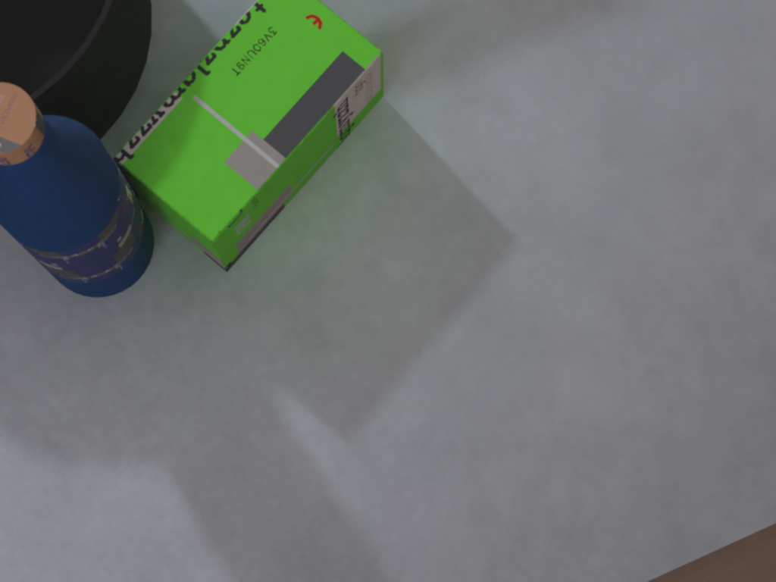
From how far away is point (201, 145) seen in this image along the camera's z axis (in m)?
0.81

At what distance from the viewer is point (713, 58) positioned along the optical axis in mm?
899

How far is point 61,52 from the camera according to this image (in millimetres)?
894

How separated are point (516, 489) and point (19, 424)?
10.48 inches

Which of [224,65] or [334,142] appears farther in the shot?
[334,142]

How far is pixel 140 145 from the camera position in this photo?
31.96 inches

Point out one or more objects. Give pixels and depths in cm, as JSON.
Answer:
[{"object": "bottle", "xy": [69, 200], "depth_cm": 71.9}]

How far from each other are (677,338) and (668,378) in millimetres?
22

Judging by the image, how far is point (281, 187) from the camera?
2.766ft

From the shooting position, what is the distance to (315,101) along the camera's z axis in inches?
32.14

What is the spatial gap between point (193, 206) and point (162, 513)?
0.548ft

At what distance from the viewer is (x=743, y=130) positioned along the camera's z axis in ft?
2.92

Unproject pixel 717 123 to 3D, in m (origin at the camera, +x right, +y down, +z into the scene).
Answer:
(0.182, -0.092, 0.892)

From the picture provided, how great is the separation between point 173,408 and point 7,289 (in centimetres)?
11.2

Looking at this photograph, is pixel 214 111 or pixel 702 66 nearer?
pixel 214 111

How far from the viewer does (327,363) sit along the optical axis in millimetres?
866

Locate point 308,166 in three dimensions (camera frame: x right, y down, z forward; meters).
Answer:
(-0.043, -0.066, 0.860)
